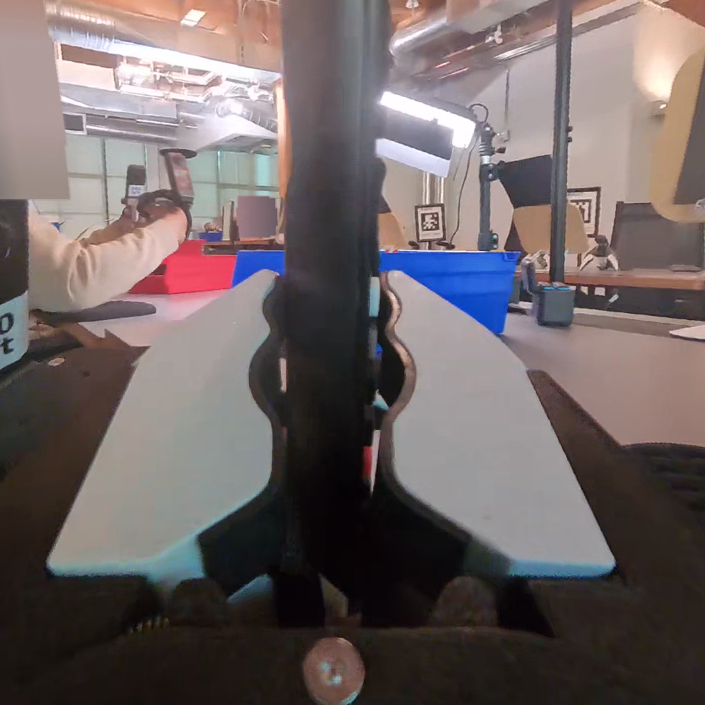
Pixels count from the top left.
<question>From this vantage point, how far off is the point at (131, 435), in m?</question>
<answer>It's about 0.080m away.</answer>
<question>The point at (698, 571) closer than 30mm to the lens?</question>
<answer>no</answer>
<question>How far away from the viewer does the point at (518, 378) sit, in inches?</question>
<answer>Close to 3.7in.</answer>
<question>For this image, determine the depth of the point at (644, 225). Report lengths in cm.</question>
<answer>I'd estimate 299.8cm.</answer>
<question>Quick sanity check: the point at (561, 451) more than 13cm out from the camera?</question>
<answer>no</answer>
